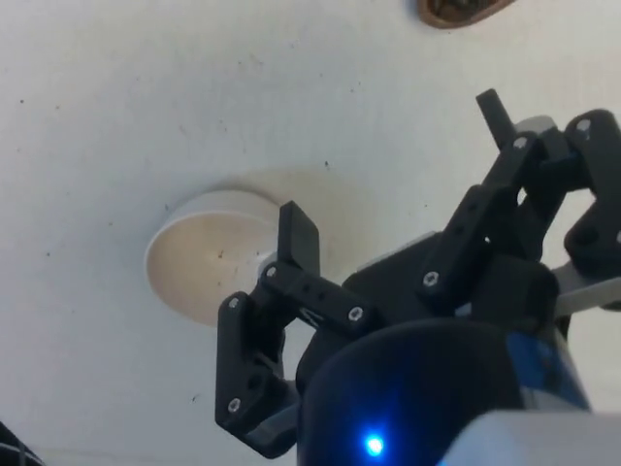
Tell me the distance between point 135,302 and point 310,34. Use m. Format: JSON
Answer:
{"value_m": 0.286}
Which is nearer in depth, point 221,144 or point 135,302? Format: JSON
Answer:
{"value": "point 221,144"}
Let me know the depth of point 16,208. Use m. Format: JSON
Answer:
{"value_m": 0.453}
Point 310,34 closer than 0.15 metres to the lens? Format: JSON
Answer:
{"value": false}
